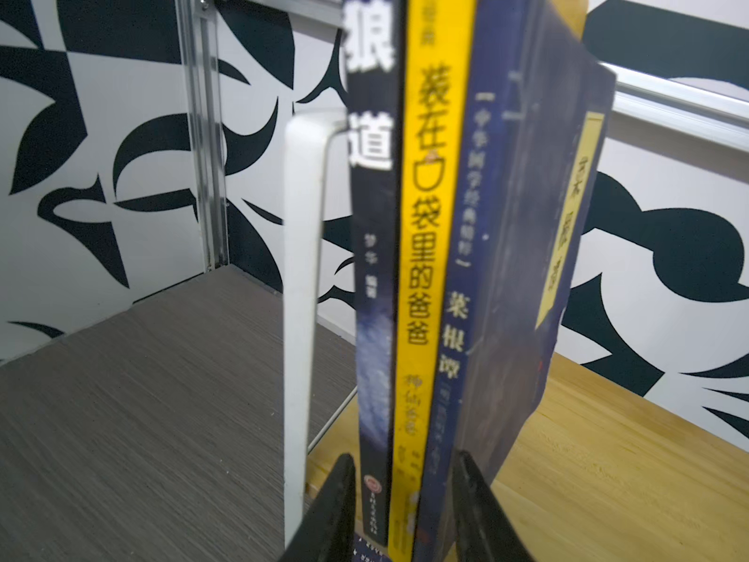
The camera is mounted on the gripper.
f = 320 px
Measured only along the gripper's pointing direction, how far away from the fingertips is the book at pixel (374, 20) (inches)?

0.4in

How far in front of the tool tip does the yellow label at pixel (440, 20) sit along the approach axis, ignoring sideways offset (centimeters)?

0.7cm

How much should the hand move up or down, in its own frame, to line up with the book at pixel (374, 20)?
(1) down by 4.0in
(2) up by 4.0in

(2)

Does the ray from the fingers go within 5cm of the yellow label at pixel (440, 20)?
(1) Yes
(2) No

(2)

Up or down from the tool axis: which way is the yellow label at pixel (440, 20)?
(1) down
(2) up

(2)

